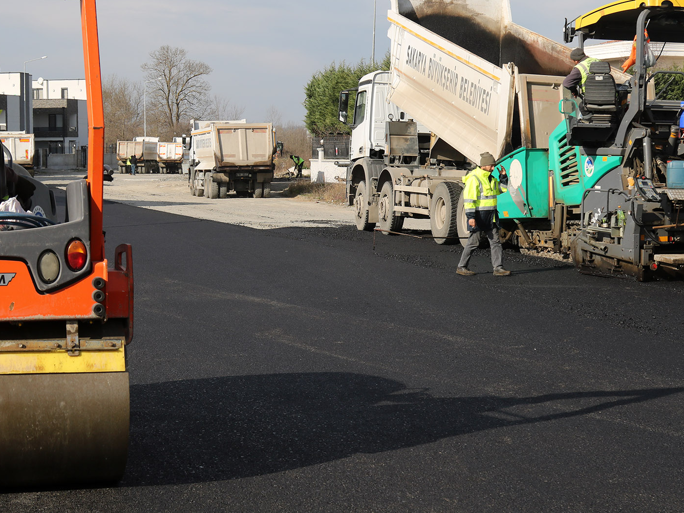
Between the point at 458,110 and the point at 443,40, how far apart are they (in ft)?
3.67

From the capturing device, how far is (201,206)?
26.7 meters

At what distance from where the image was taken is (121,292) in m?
3.78

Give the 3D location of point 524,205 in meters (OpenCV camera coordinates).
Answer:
(2.35, -0.66, 12.34)

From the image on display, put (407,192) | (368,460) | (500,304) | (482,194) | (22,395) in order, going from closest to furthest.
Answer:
(22,395), (368,460), (500,304), (482,194), (407,192)

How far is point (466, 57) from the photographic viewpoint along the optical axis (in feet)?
45.6

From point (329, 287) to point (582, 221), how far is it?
3.04 metres

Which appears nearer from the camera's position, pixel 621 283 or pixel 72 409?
pixel 72 409

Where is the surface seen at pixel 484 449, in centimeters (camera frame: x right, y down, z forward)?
(68, 93, 463)

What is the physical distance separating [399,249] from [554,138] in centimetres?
312

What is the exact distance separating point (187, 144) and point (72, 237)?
158 feet

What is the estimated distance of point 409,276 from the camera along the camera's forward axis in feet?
35.9

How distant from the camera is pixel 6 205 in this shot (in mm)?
4015

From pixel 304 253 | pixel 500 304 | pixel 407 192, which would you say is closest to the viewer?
pixel 500 304

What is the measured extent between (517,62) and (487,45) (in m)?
0.66

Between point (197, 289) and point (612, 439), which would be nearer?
point (612, 439)

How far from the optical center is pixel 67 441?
3.77 meters

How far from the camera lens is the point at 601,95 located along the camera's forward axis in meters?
10.3

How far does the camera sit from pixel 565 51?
13.6m

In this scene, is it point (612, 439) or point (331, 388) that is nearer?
point (612, 439)

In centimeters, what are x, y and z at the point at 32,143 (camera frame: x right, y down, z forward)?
(-1384, -503, 4175)

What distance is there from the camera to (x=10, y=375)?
145 inches

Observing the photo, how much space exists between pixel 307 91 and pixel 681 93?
35974mm
